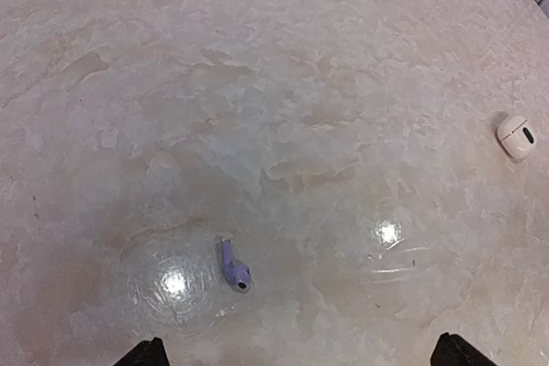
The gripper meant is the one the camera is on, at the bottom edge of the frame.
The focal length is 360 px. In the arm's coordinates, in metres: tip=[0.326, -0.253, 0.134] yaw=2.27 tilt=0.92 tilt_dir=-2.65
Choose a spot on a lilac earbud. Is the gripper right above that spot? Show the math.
Lilac earbud: at (235, 271)
Where the gripper would land: (247, 350)
Offset right in the image ~ -0.009 m
Offset up in the image ~ 0.048 m
Image right, in the arm's axes = (cos(yaw), sin(yaw)) = (cos(2.27), sin(2.27)) = (-0.644, 0.765)
Image up, in the arm's axes = (-sin(yaw), cos(yaw)) = (-0.765, -0.644)
Move = offset right * image right + offset up * image up = -0.009 * (-0.644, 0.765) + 0.048 * (-0.765, -0.644) = (-0.031, -0.038) m
New position = tip + move = (0.326, -0.253) + (-0.031, -0.038) = (0.295, -0.291) m
Distance to move = sqrt((-0.031)**2 + (-0.038)**2) = 0.049 m
Lined up (within 0.02 m)? 0.049 >= 0.02, so no
